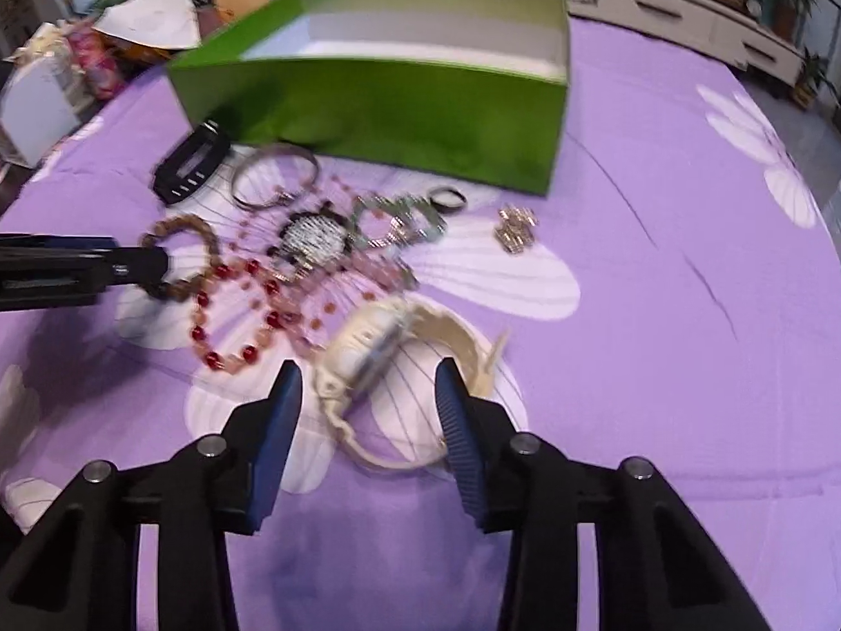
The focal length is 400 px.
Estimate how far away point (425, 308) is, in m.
0.156
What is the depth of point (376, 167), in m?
0.245
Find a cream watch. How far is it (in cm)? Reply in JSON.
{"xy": [374, 358], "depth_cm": 13.2}
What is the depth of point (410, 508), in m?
0.128
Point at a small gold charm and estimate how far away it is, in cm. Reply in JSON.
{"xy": [515, 227], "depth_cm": 19.0}
